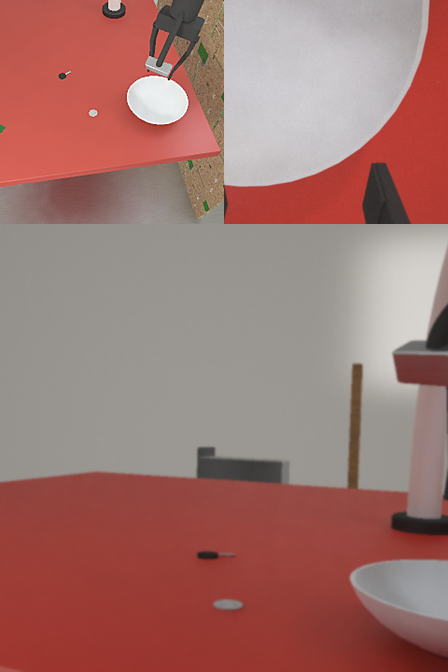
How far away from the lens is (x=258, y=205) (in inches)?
8.68

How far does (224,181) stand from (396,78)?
0.356 feet

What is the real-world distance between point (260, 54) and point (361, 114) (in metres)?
0.067

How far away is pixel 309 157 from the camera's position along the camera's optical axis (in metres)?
0.173

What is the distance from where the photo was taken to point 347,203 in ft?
0.773

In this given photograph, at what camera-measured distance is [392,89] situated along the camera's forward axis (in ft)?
0.526

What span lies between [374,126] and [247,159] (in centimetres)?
7.6

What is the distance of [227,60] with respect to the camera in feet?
0.540

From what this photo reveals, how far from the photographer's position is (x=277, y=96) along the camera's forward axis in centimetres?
18.0

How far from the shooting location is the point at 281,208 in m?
0.226

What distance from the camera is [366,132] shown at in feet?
0.543

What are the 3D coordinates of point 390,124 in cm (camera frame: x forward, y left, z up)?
(21.0, -3.7, -0.9)

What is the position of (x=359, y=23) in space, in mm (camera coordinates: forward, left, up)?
(163, -13, 47)

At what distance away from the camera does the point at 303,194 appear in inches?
8.81

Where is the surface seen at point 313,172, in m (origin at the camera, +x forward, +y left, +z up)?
(0.169, 0.013, -0.034)
